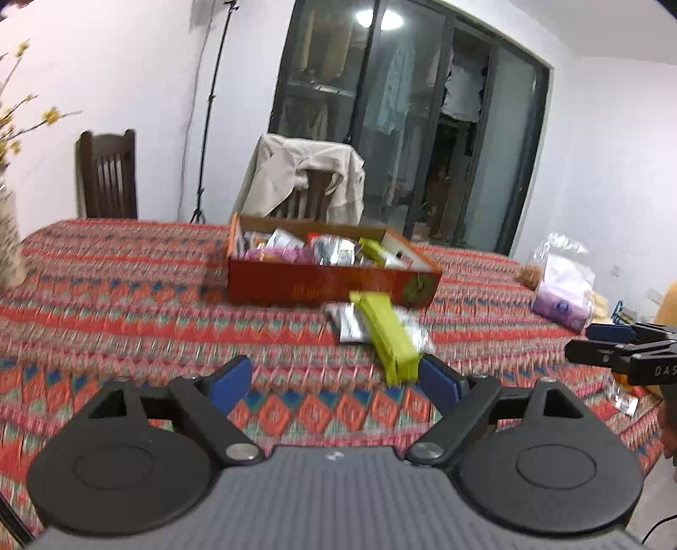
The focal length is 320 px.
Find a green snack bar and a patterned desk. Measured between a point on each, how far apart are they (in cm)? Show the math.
Green snack bar: at (387, 334), depth ≈ 34.9 cm
Patterned desk: at (127, 305), depth ≈ 34.2 cm
Difference in the image plane ≈ 32.7 cm
Depth difference = 34.9 - 34.2 = 0.7 cm
Distance = sqrt(difference in the image plane^2 + depth difference^2) = sqrt(32.7^2 + 0.7^2) = 32.7 cm
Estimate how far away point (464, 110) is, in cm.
259.0
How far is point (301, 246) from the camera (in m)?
0.60
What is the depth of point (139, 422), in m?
0.06
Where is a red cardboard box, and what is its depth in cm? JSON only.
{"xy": [322, 288], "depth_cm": 42.9}
